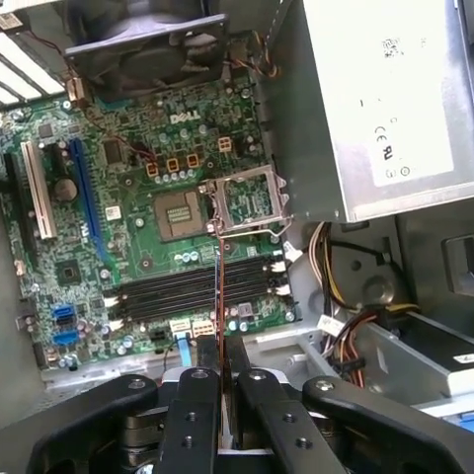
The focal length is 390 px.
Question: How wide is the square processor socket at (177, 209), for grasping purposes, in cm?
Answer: 4.1

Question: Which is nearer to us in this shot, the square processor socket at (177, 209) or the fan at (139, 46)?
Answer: fan

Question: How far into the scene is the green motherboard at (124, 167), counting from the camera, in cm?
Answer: 34.9

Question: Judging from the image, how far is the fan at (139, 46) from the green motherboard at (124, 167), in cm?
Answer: 13.9

